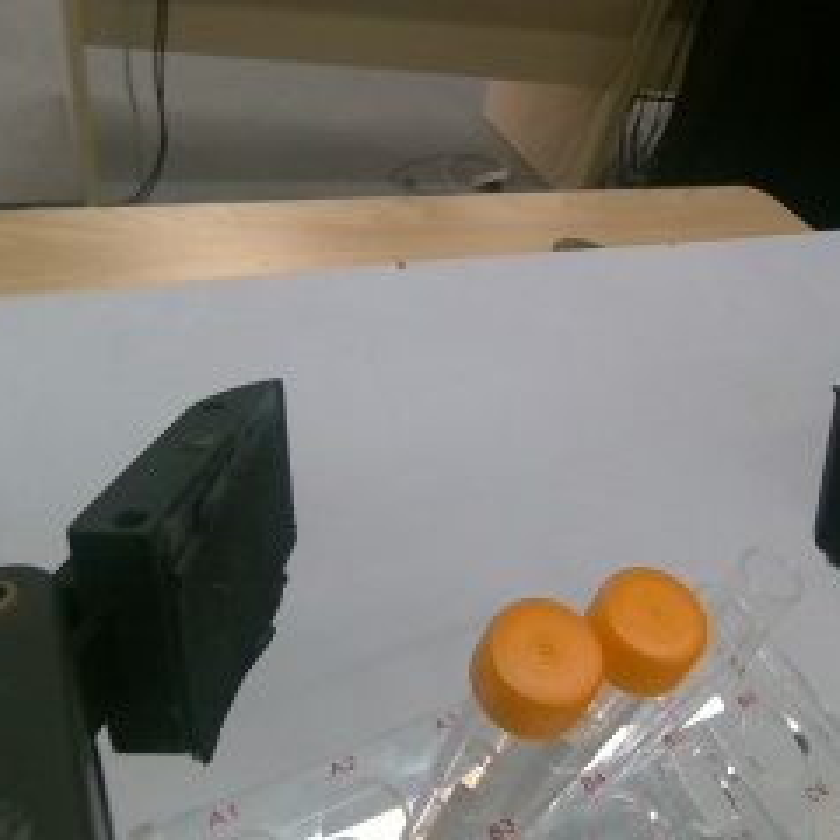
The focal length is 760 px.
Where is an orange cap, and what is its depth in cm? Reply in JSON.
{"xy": [537, 656], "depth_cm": 12.5}
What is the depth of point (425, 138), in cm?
219.0
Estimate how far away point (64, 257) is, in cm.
38.5
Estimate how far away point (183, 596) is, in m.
0.065
